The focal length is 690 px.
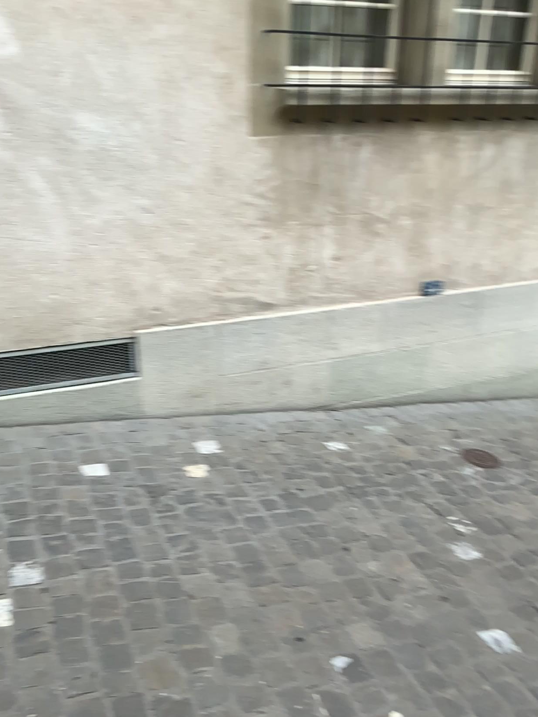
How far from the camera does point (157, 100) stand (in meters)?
2.72

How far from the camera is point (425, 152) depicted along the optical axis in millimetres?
3295

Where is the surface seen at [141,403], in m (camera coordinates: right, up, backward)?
(-0.59, -0.21, -3.19)

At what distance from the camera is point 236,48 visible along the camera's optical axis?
9.28ft

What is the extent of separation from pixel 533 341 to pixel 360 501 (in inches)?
63.5

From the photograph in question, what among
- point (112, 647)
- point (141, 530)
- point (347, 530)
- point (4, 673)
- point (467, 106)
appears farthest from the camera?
point (467, 106)

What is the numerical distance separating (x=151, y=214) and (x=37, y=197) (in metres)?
0.45

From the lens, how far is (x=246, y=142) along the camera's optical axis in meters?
2.94

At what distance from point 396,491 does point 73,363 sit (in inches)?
58.7

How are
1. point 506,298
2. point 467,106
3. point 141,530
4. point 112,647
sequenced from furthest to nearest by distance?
point 506,298, point 467,106, point 141,530, point 112,647

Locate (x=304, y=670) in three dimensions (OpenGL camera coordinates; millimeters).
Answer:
(102, -890, -1951)

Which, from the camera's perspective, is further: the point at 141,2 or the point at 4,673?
the point at 141,2

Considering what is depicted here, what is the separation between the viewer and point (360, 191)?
10.5ft

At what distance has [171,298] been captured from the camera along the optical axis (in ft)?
10.0

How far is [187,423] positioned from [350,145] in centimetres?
148

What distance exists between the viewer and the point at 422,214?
3.32m

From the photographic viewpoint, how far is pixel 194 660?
1.92 m

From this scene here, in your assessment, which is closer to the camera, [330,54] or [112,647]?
[112,647]

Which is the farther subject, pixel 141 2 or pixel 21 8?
pixel 141 2

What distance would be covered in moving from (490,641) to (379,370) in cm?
165

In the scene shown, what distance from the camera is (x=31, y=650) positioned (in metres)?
1.87

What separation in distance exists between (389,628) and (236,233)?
175 cm

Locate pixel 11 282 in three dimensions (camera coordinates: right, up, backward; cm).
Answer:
(-103, 30, -278)
